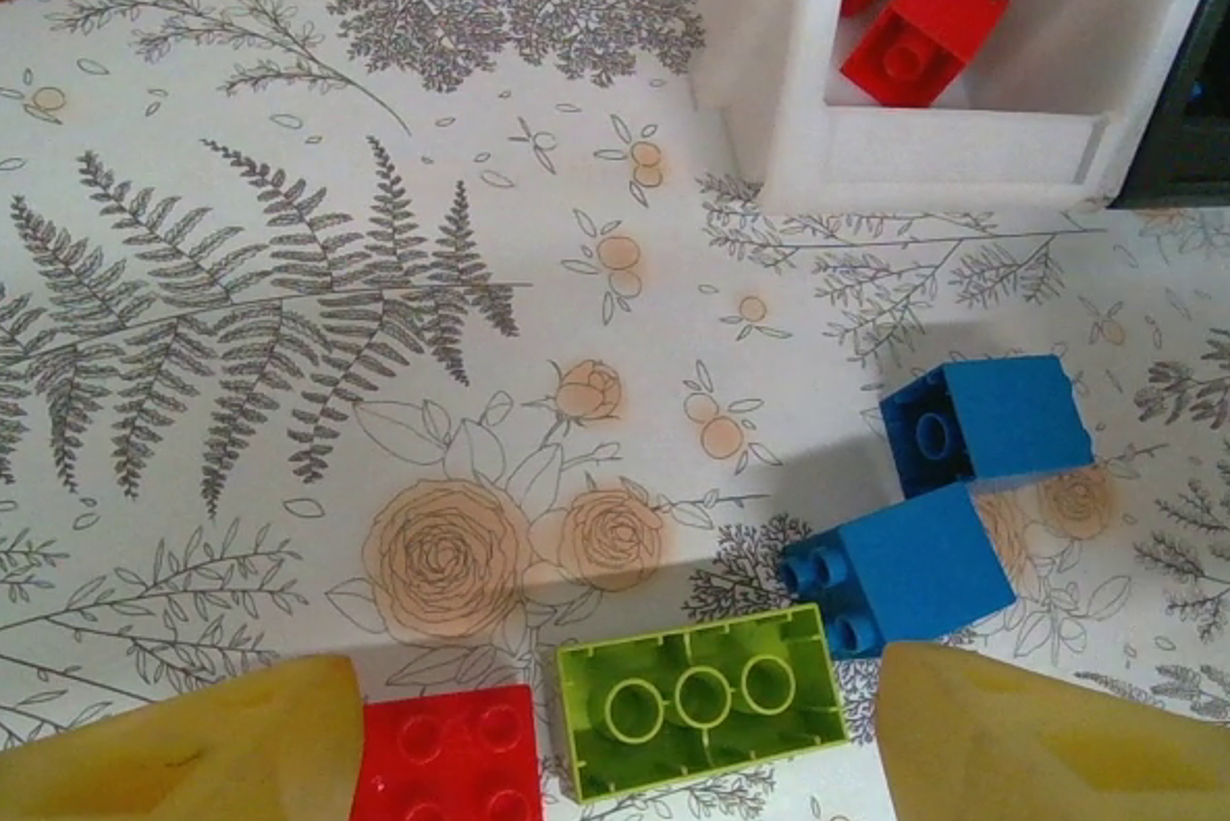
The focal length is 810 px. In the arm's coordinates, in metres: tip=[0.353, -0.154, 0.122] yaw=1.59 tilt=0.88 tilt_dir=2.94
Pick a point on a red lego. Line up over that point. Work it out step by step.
Red lego: at (451, 767)
Where the gripper would land: (514, 711)
Error right in the picture ≈ -0.012 m
Error up in the picture ≈ -0.011 m
Picture right, in the arm's axes = (cos(yaw), sin(yaw)) = (cos(1.59), sin(1.59)) = (-0.019, 1.000)
Picture up, in the arm's axes = (-sin(yaw), cos(yaw)) = (-1.000, -0.019)
Move = error right × picture right + error up × picture up = -0.012 × (-0.019, 1.000) + (-0.011) × (-1.000, -0.019) = (0.011, -0.012) m
Target = tip + move = (0.353, -0.154) + (0.011, -0.012) = (0.364, -0.166) m
Distance to move = √(0.011² + (-0.012)²) = 0.016 m
Lined up to begin with (within 0.02 m)? 0.016 < 0.02, so yes
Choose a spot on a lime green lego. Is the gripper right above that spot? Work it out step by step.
Lime green lego: at (724, 695)
Where the gripper would land: (514, 711)
Error right in the picture ≈ 0.047 m
Error up in the picture ≈ 0.003 m
Picture right, in the arm's axes = (cos(yaw), sin(yaw)) = (cos(1.59), sin(1.59)) = (-0.019, 1.000)
Picture up, in the arm's axes = (-sin(yaw), cos(yaw)) = (-1.000, -0.019)
Move = error right × picture right + error up × picture up = 0.047 × (-0.019, 1.000) + 0.003 × (-1.000, -0.019) = (-0.004, 0.047) m
Target = tip + move = (0.353, -0.154) + (-0.004, 0.047) = (0.349, -0.107) m
Distance to move = √((-0.004)² + 0.047²) = 0.047 m
Lined up (within 0.02 m)? 0.047 ≥ 0.02, so no
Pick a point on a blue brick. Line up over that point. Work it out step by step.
Blue brick: at (913, 570)
Where the gripper would land: (514, 711)
Error right in the picture ≈ 0.091 m
Error up in the picture ≈ 0.030 m
Picture right, in the arm's axes = (cos(yaw), sin(yaw)) = (cos(1.59), sin(1.59)) = (-0.019, 1.000)
Picture up, in the arm's axes = (-sin(yaw), cos(yaw)) = (-1.000, -0.019)
Move = error right × picture right + error up × picture up = 0.091 × (-0.019, 1.000) + 0.030 × (-1.000, -0.019) = (-0.032, 0.090) m
Target = tip + move = (0.353, -0.154) + (-0.032, 0.090) = (0.321, -0.064) m
Distance to move = √((-0.032)² + 0.090²) = 0.096 m
Lined up to begin with (within 0.02 m)? 0.096 ≥ 0.02, so no
